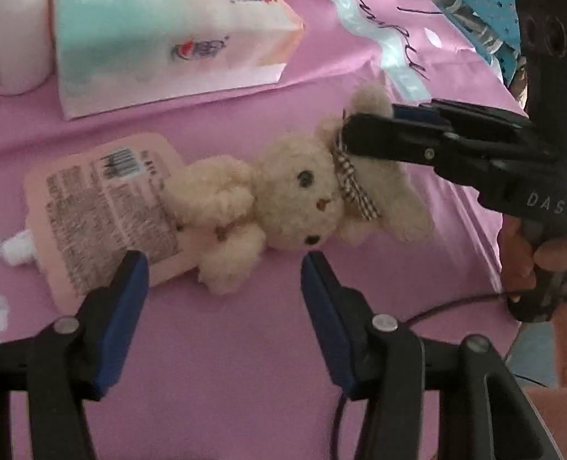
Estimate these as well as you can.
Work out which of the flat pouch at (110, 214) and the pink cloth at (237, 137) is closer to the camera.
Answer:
the flat pouch
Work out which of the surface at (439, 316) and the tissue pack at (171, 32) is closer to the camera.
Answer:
the tissue pack at (171, 32)
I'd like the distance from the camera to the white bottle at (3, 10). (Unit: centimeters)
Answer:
around 8.3 cm
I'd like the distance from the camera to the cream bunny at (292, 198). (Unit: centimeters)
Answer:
around 13.3 cm
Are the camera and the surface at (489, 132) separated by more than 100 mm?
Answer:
yep
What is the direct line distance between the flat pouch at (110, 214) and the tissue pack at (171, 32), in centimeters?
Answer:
around 8.1 cm
